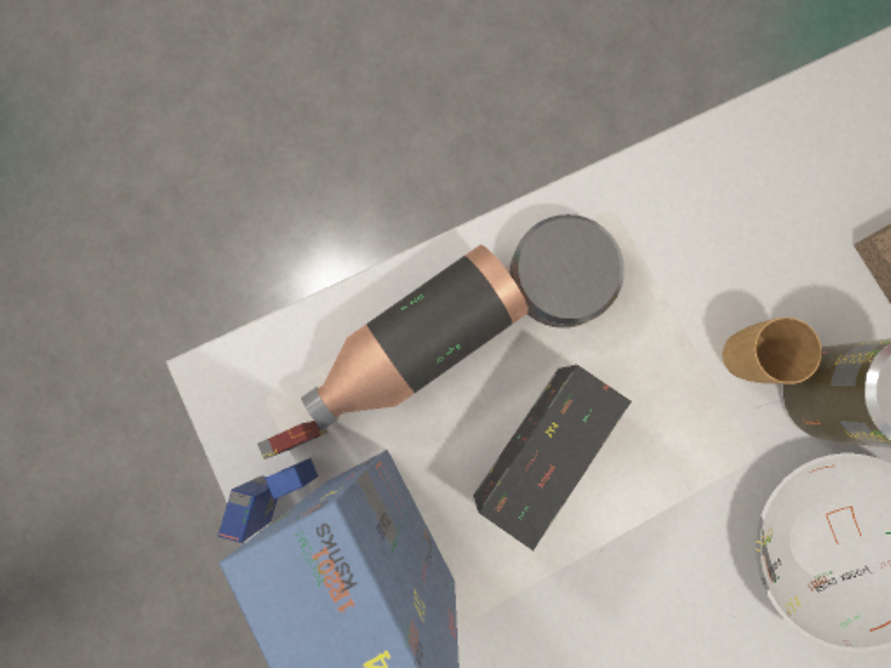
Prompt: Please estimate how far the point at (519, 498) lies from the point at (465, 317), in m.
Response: 0.129 meters

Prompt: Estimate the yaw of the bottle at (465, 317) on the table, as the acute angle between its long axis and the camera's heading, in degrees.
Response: 55 degrees

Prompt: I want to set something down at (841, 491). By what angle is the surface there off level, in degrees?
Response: 35 degrees

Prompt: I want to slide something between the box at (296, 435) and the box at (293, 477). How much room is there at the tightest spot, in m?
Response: 0.012 meters

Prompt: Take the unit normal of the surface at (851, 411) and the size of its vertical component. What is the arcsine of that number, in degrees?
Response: 0 degrees

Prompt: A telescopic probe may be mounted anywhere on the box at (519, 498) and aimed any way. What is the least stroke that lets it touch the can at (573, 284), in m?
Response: 0.032 meters

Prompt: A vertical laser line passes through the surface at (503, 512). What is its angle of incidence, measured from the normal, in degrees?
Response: 0 degrees

